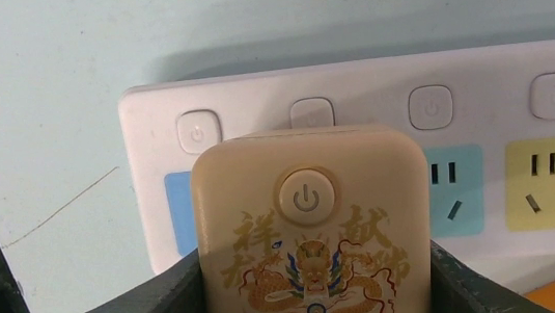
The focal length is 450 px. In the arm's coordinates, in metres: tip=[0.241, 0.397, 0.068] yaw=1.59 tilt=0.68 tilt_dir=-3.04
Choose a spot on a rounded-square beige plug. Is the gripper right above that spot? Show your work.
Rounded-square beige plug: pixel (311, 242)
Going straight down, the gripper lands at: (320, 243)
Gap right in the picture ≈ 0.001 m
Gap up in the picture ≈ 0.015 m
Picture right, in the arm's axes = (cos(yaw), sin(yaw)) = (cos(1.59), sin(1.59)) = (-0.019, 1.000)
Picture up, in the arm's axes = (-sin(yaw), cos(yaw)) = (-1.000, -0.019)
Move = gap right × picture right + gap up × picture up = 0.001 × (-0.019, 1.000) + 0.015 × (-1.000, -0.019) = (-0.015, 0.001) m
New position = tip + move = (0.241, 0.397) + (-0.015, 0.001) = (0.226, 0.398) m
Distance to move = √((-0.015)² + 0.001²) = 0.015 m
Lined up (within 0.02 m)? 0.015 < 0.02, so yes
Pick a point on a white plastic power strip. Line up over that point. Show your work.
White plastic power strip: pixel (543, 96)
Going straight down, the gripper lands at: (320, 243)
Gap right in the picture ≈ 0.075 m
Gap up in the picture ≈ 0.049 m
Picture right, in the arm's axes = (cos(yaw), sin(yaw)) = (cos(1.59), sin(1.59)) = (-0.019, 1.000)
Picture up, in the arm's axes = (-sin(yaw), cos(yaw)) = (-1.000, -0.019)
Move = gap right × picture right + gap up × picture up = 0.075 × (-0.019, 1.000) + 0.049 × (-1.000, -0.019) = (-0.050, 0.074) m
New position = tip + move = (0.241, 0.397) + (-0.050, 0.074) = (0.191, 0.471) m
Distance to move = √((-0.050)² + 0.074²) = 0.089 m
Lined up before moving (within 0.02 m)? 0.089 ≥ 0.02, so no
